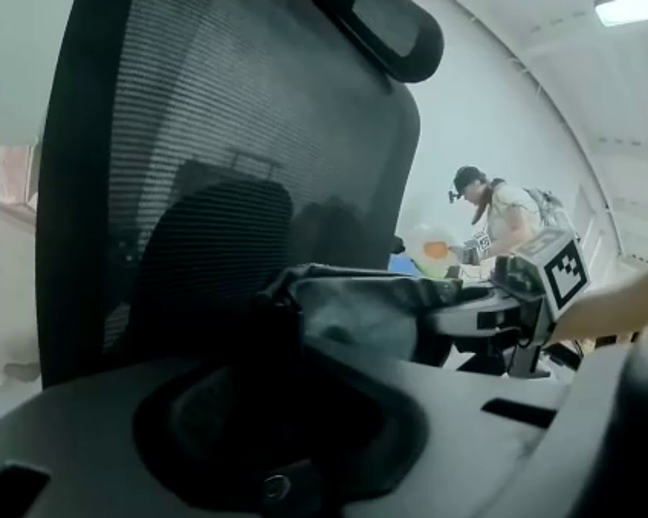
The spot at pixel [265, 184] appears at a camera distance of 18.7 cm.
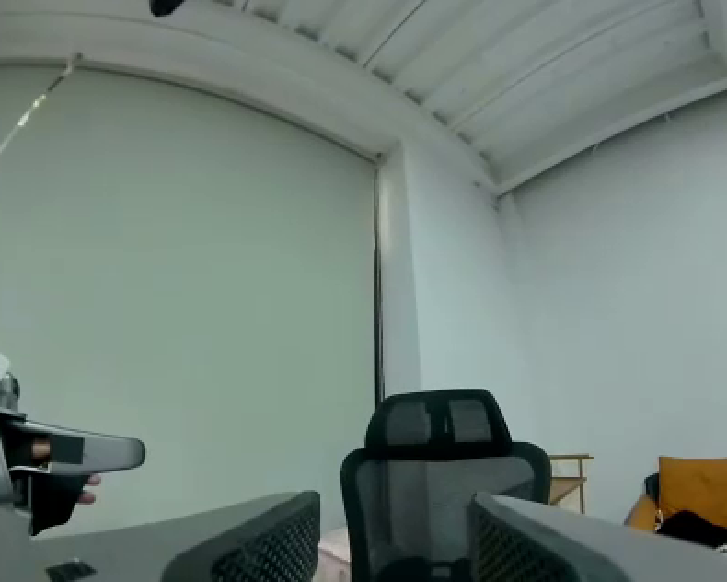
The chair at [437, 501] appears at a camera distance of 55.6 cm.
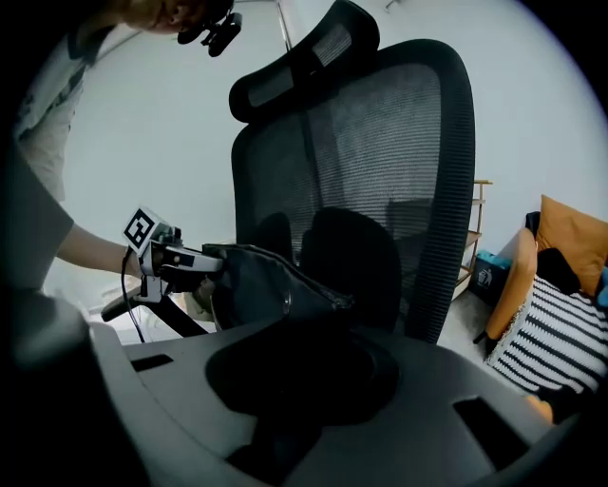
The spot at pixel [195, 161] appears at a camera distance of 60.4 cm.
